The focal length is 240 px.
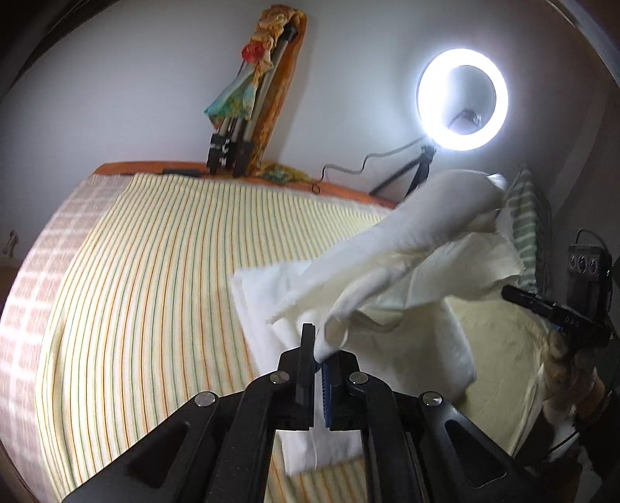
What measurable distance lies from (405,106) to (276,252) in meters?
0.43

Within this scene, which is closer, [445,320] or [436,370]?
[436,370]

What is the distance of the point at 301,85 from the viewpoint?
34.7 centimetres

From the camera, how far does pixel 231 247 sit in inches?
10.64

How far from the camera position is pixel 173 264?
222 mm

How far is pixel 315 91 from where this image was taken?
1.184 feet

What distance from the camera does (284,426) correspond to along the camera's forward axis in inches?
2.79

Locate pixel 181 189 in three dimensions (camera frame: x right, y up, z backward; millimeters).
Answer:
(-202, 118, -310)

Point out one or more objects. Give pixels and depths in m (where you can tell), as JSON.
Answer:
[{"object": "folded metal tripod", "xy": [243, 154], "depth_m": 0.372}, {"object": "yellow sheet", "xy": [155, 290], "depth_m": 0.193}, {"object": "glowing ring light", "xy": [463, 99]}, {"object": "flat white folded cloth", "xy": [271, 294]}, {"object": "cream-white cloth", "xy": [407, 267]}]

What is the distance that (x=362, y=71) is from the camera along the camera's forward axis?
1.110 feet

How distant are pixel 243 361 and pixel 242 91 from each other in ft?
1.20

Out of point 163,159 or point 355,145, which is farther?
point 355,145

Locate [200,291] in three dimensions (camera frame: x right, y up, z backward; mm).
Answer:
(-110, -24, -214)

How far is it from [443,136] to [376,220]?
267mm

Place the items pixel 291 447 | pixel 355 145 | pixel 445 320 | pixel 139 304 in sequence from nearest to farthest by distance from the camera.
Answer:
pixel 291 447 < pixel 139 304 < pixel 445 320 < pixel 355 145

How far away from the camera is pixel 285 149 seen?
0.44 m

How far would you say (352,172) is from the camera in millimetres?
523

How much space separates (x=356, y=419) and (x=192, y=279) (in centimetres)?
20.6
